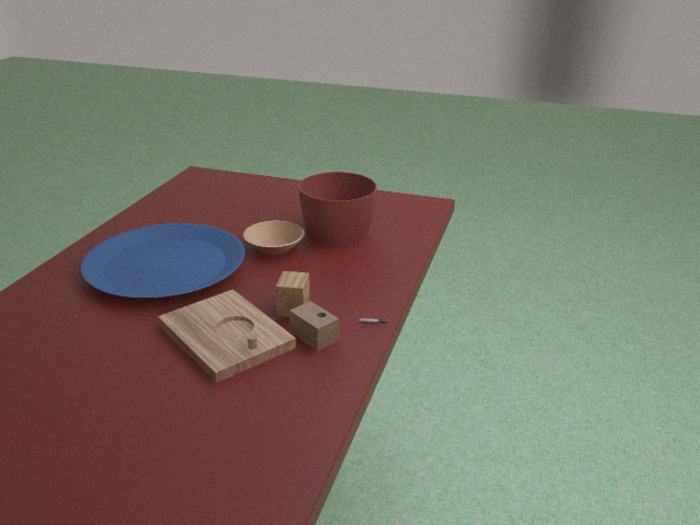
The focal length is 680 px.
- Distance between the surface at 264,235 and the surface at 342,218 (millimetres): 157
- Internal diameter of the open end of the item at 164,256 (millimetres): 262
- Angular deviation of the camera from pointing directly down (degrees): 62
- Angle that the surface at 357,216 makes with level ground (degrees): 83
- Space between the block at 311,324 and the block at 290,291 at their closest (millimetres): 14
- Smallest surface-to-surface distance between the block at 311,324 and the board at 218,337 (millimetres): 16
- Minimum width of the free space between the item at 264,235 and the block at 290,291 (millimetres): 131
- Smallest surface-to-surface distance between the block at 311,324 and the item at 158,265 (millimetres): 165
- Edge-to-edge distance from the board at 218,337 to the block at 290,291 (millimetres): 25
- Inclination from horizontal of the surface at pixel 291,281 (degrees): 1
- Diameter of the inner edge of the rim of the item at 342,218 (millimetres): 140
